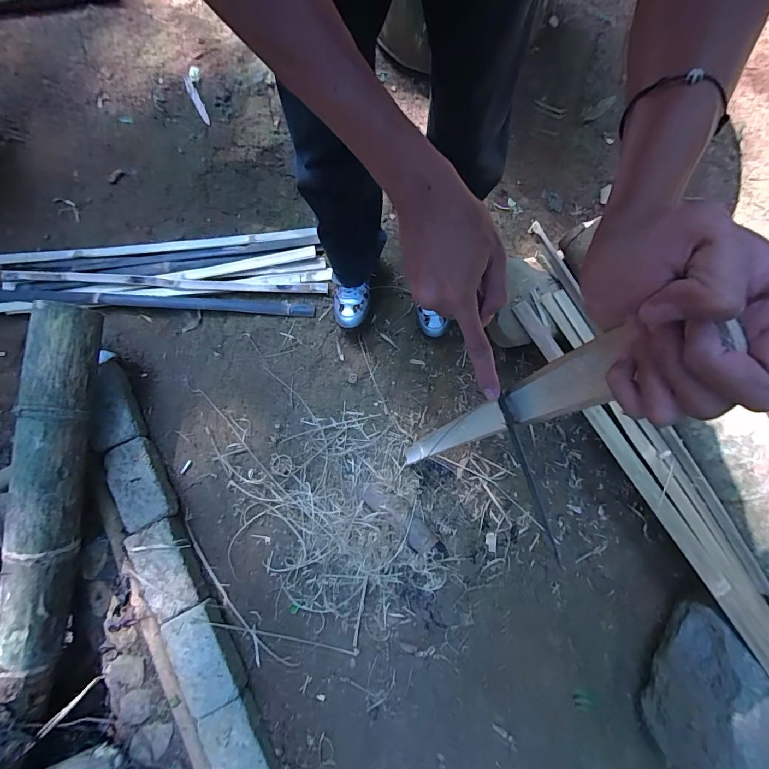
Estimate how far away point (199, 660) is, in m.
0.851
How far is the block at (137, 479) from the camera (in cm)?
96.3
